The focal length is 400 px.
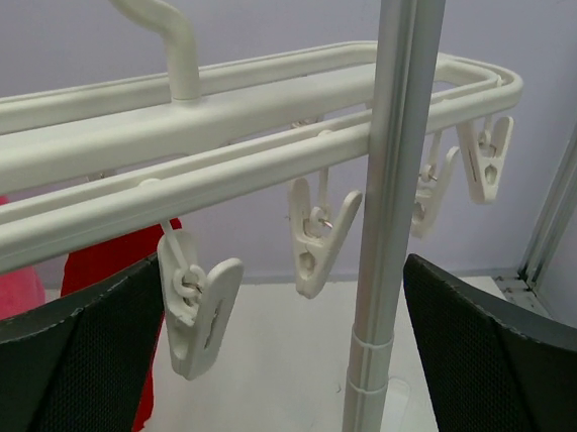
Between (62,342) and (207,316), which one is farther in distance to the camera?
(207,316)

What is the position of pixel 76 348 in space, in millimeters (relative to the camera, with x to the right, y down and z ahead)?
(-47, 29, 87)

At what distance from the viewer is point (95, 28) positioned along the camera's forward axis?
1.563 feet

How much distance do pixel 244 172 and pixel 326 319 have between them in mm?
500

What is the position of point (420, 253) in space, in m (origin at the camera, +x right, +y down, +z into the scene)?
(0.228, 0.065, 0.678)

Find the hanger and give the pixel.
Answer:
(251, 147)

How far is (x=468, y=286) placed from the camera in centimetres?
11.2

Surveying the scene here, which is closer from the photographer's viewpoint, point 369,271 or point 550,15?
point 369,271

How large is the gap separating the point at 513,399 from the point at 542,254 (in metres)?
0.710

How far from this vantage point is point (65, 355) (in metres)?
0.083

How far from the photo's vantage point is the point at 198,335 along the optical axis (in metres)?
0.134

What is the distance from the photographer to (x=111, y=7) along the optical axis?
46.6cm

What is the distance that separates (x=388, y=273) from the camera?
0.564 feet

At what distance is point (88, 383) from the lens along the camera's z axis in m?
0.093

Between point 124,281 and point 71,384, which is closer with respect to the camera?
point 71,384

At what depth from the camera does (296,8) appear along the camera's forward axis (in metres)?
0.474

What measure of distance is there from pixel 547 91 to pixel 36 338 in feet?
2.126

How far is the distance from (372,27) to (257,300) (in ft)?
1.383
